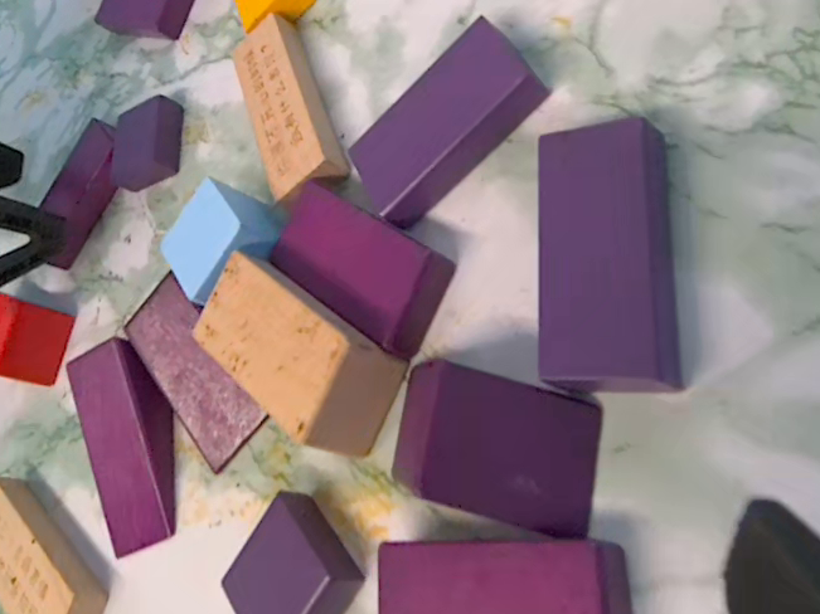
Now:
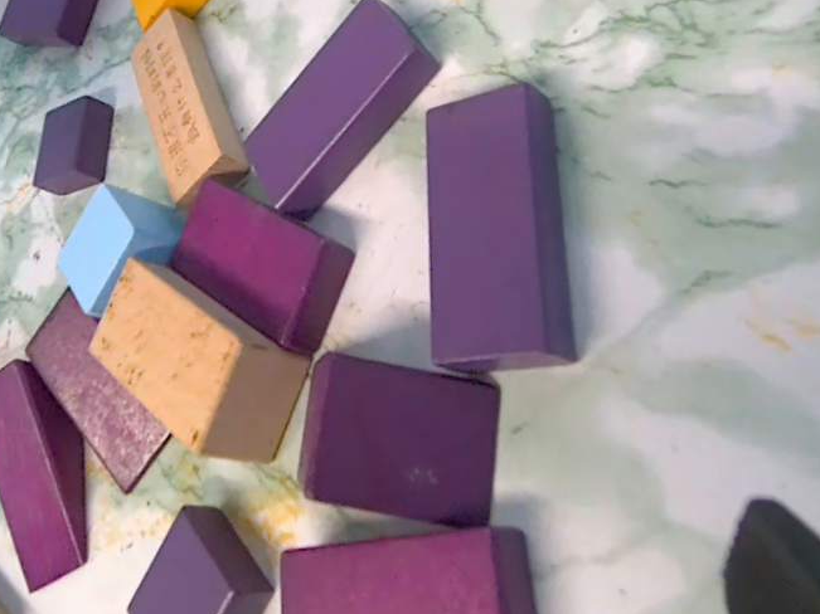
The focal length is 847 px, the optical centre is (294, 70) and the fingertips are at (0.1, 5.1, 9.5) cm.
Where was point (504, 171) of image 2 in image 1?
[616, 201]
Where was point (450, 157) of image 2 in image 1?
[562, 184]
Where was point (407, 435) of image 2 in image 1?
[509, 445]
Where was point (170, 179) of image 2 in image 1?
[271, 178]
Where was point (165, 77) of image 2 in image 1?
[268, 79]
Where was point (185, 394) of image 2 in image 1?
[291, 385]
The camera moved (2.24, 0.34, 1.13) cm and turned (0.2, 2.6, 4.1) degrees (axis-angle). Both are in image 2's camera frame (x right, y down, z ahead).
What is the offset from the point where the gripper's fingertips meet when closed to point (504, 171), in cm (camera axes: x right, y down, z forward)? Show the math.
In image 1: (616, 201)
Lens distortion: small
Corrected for the turn = (616, 201) rotated by (-0.2, -2.6, -4.1) degrees = (581, 180)
Shift in x = 581 - 504 = 77 px
Pixels from centre = 581 - 294 = 287 px
Depth = (focal length * move right - pixels from centre * move ahead) / shift = (847 * 2.24 - 287 * 1.13) / 77 = (1897.28 - 324.31) / 77 = 1572.97 / 77 = 20.4 cm
Right of the camera = (x - centre x) * depth / focal length = (504 - 294) * 20.4 / 847 = 5.1 cm
Down from the camera = (y - centre y) * depth / focal length = (171 - 70) * 20.4 / 847 = 2.4 cm
From the fingertips = (right, down, depth) - fingertips = (5.1, 2.4, 20.4) - (0.1, 5.1, 9.5) = (5.0, -2.7, 10.9) cm
Between the fingers? no
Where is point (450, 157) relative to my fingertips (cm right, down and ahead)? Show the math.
In image 1: (562, 184)
Lens distortion: small
Corrected for the turn = (562, 184) rotated by (-0.2, -2.6, -4.1) degrees = (528, 168)
Shift in x = 528 - 450 = 78 px
Pixels from centre = 528 - 294 = 234 px
Depth = (focal length * move right - pixels from centre * move ahead) / shift = (847 * 2.24 - 234 * 1.13) / 78 = (1897.28 - 264.42) / 78 = 1632.86 / 78 = 20.9 cm
Right of the camera ~ 3.9 cm
Down from the camera ~ 2.0 cm
From the fingertips = (right, down, depth) - fingertips = (3.9, 2.0, 20.9) - (0.1, 5.1, 9.5) = (3.8, -3.1, 11.4) cm
Between the fingers? no
